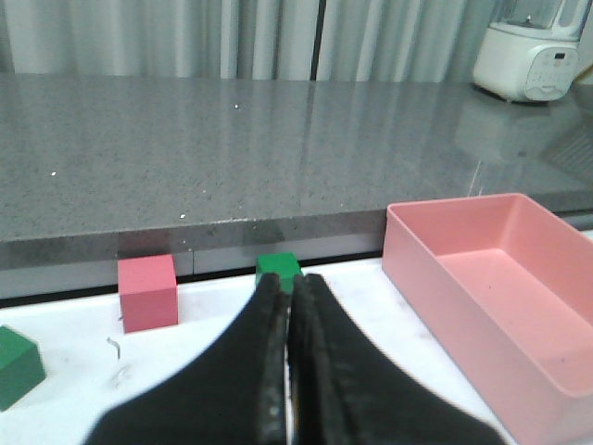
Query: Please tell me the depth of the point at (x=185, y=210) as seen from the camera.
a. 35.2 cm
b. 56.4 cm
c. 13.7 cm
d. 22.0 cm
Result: b
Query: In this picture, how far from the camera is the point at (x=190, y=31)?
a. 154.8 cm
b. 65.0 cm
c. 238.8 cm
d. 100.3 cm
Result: d
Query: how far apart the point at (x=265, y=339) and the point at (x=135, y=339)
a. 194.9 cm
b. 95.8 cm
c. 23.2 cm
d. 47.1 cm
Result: d
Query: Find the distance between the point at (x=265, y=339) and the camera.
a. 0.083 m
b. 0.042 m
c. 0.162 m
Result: a
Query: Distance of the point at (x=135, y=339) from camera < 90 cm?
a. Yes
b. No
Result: a
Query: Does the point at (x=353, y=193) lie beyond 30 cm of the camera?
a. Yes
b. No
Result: a
